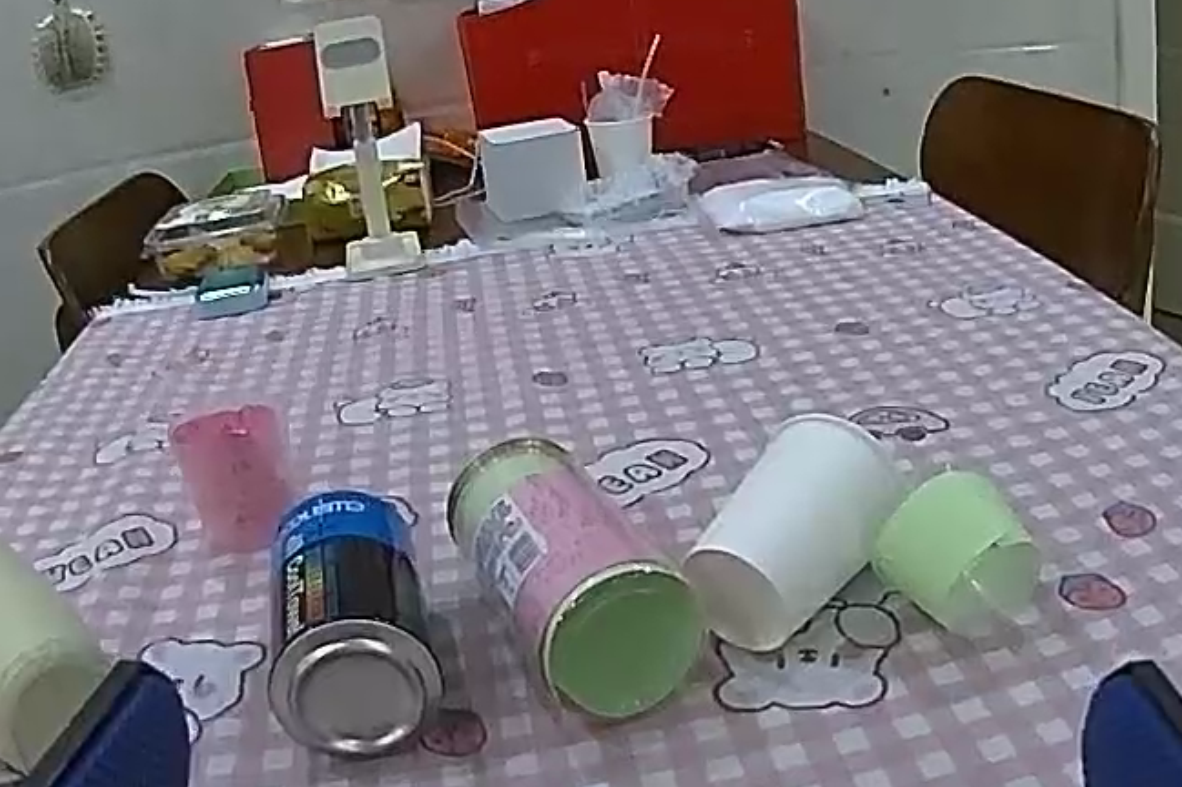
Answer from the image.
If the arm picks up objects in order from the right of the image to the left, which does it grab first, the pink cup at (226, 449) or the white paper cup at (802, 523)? the white paper cup
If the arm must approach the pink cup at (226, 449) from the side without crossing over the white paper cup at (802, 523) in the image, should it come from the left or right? left
